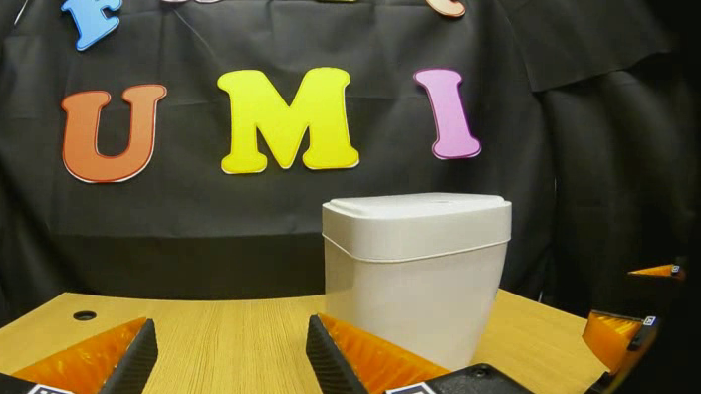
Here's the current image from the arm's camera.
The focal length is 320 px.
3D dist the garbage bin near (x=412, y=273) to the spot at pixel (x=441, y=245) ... 0.04 m.
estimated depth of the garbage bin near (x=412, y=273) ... 0.28 m.
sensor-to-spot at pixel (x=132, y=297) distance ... 0.61 m.
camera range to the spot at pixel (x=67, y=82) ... 0.55 m.
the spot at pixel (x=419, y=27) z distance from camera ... 0.84 m.
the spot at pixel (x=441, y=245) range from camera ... 0.29 m.
